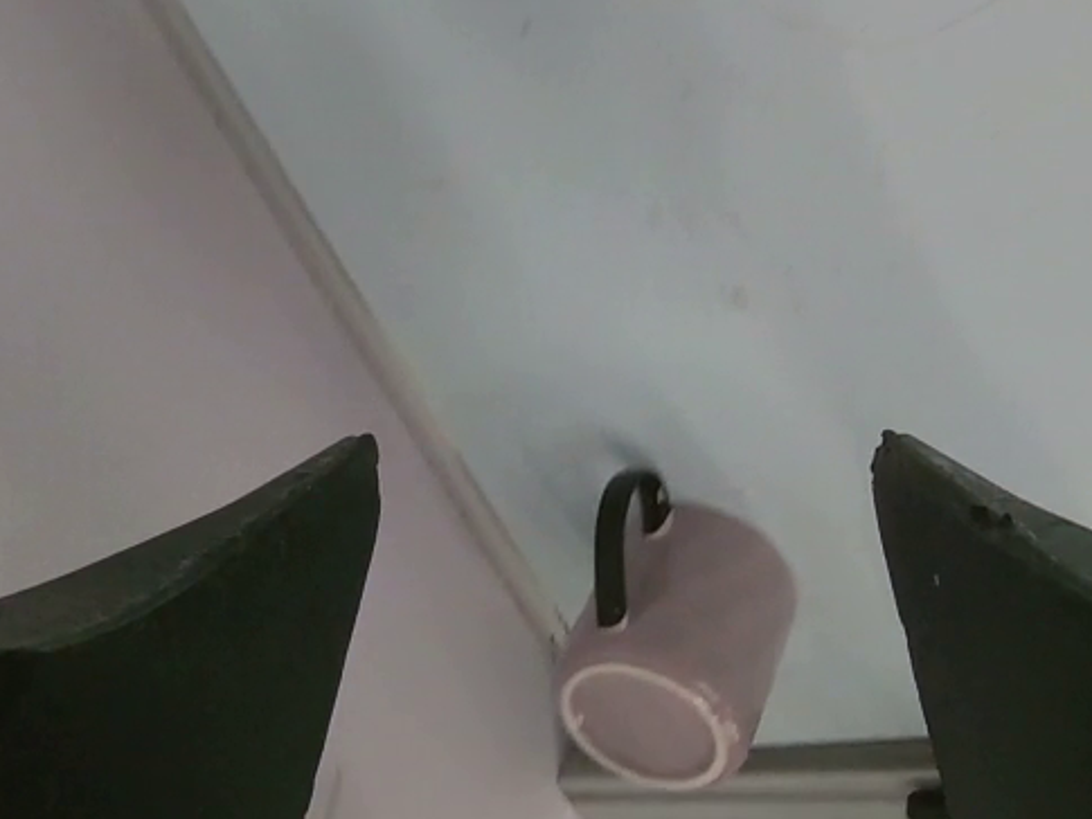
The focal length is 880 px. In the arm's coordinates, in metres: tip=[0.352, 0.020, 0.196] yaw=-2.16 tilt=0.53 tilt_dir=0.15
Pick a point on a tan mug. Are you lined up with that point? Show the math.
Tan mug: pixel (683, 628)
Going straight down, the gripper lands at: (831, 155)
Gap right in the picture ≈ -0.029 m
Gap up in the picture ≈ -0.174 m
Picture right, in the arm's axes = (cos(yaw), sin(yaw)) = (cos(-2.16), sin(-2.16)) = (-0.556, -0.831)
Picture up, in the arm's axes = (-sin(yaw), cos(yaw)) = (0.831, -0.556)
Move = gap right · picture right + gap up · picture up = -0.029 · (-0.556, -0.831) + (-0.174) · (0.831, -0.556) = (-0.128, 0.121) m
Target = tip + move = (0.352, 0.020) + (-0.128, 0.121) = (0.224, 0.141) m
Distance to move = √((-0.128)² + 0.121²) = 0.176 m
Lined up (within 0.02 m)? 0.176 ≥ 0.02, so no
